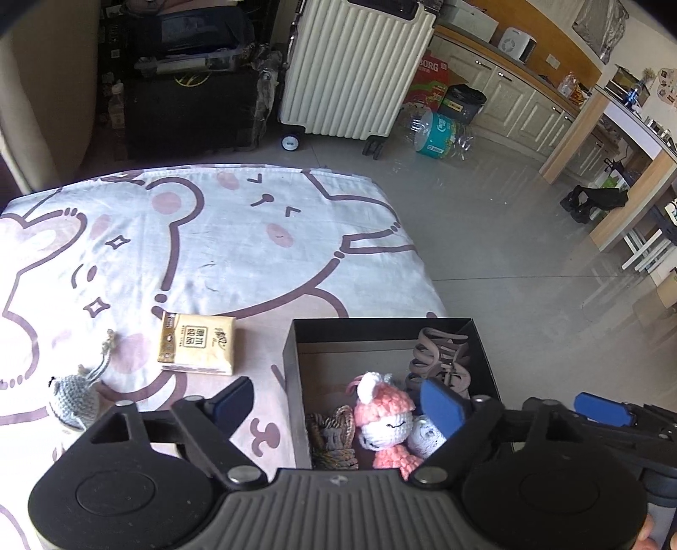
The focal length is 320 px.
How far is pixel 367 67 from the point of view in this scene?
662mm

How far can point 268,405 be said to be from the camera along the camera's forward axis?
285mm

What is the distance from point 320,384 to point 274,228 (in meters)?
0.22

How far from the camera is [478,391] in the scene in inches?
12.02

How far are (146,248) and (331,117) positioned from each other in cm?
69.2

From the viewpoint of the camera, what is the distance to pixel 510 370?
62.3 centimetres

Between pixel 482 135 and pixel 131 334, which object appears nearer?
pixel 131 334

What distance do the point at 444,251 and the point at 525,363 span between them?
347 millimetres

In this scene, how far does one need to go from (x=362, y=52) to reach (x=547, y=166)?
1.50m

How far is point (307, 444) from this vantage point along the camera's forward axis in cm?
21.1

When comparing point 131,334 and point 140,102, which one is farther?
point 140,102

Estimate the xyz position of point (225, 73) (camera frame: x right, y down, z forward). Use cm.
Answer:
(-27.2, -57.0, 57.5)

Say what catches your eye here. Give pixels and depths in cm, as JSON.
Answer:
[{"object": "cream suitcase", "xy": [351, 68], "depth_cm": 66.0}, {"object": "grey crochet toy", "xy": [74, 400], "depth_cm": 18.9}, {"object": "gold tissue pack", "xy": [197, 344], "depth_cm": 27.0}, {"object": "cartoon-print cloth", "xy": [212, 237], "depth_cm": 37.5}, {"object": "black open box", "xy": [292, 381], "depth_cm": 25.7}]

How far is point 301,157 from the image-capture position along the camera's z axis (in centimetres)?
83.2

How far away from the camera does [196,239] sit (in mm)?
367

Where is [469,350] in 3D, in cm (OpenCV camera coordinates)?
(14.4, 4.7, 32.1)

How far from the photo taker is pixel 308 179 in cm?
48.1

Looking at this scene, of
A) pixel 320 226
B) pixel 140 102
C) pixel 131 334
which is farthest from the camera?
pixel 140 102
